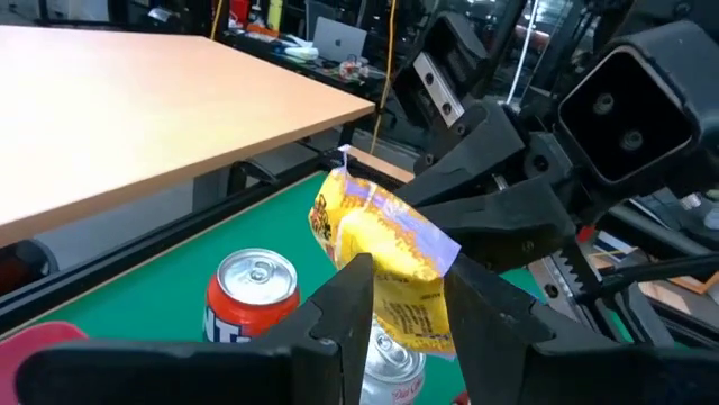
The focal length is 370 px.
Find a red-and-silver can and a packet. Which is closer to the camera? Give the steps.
Red-and-silver can: pixel (253, 291), depth: about 23.9 cm
Packet: pixel (363, 221), depth: about 11.5 cm
Compare the depths: 11.5 < 23.9
Closer to the camera: packet
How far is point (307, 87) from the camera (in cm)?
112.4
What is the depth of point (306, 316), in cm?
6.6
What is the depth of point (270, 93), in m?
0.955
